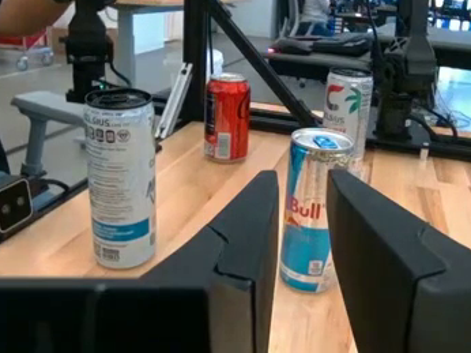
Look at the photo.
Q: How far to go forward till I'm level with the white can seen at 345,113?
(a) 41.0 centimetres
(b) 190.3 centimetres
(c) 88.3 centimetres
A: a
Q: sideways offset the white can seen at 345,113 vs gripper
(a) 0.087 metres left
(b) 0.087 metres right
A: b
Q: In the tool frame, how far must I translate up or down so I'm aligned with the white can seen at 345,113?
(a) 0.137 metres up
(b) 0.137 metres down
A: b
